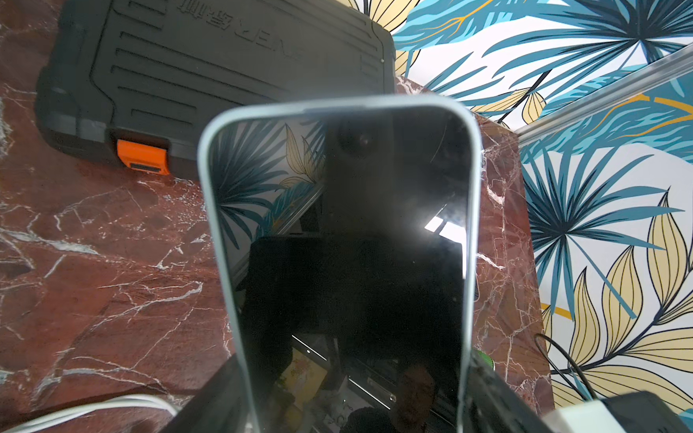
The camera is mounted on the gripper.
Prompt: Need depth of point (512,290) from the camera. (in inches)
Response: Looks like 22.5 inches.

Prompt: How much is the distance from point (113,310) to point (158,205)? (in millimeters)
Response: It comes to 104 millimeters.

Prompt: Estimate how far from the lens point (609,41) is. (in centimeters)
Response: Somewhere near 47.7 centimeters.

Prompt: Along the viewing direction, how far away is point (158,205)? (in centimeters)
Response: 29.9 centimeters, roughly.

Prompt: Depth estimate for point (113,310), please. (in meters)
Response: Somewhere near 0.266 meters.

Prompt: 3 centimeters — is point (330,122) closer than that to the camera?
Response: No

